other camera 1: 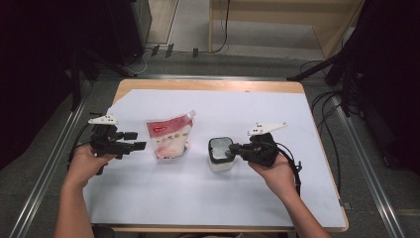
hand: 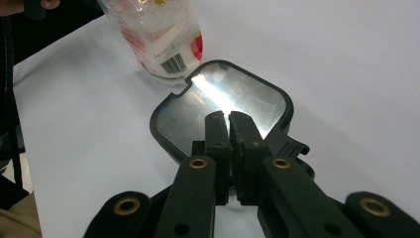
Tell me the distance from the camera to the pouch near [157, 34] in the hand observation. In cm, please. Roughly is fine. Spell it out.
twenty centimetres
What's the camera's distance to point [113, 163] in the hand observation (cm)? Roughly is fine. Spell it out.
twenty-four centimetres
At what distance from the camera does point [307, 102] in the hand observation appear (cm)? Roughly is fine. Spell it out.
twenty-two centimetres
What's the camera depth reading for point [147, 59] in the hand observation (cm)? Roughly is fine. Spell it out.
twenty-four centimetres
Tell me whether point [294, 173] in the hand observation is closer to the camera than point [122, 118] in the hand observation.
yes
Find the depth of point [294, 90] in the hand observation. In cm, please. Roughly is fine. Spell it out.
twenty-three centimetres
